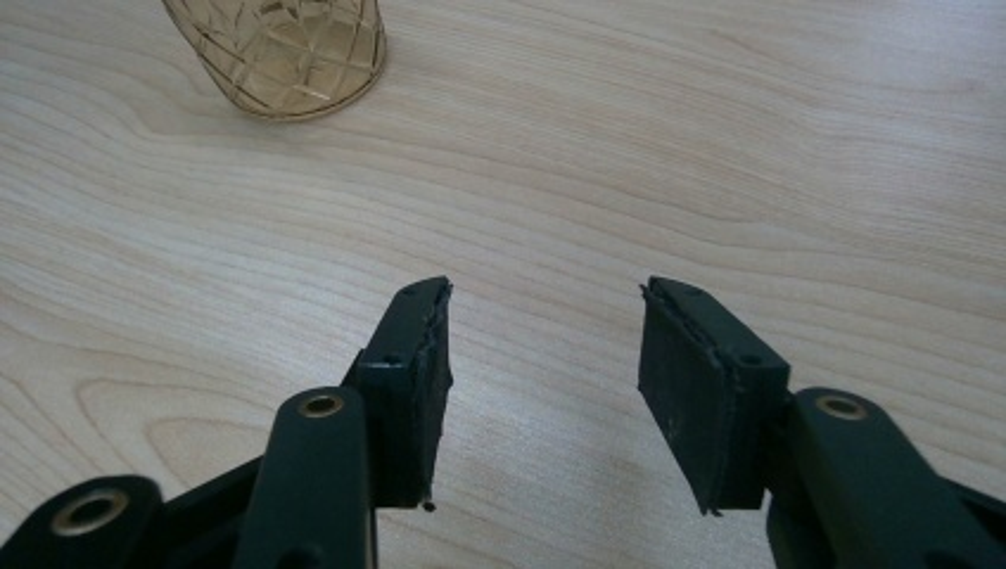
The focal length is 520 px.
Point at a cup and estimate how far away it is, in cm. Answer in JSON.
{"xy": [290, 53], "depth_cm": 18.2}
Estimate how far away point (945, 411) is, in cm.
13.2
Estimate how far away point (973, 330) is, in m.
0.142
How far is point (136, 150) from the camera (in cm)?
19.9
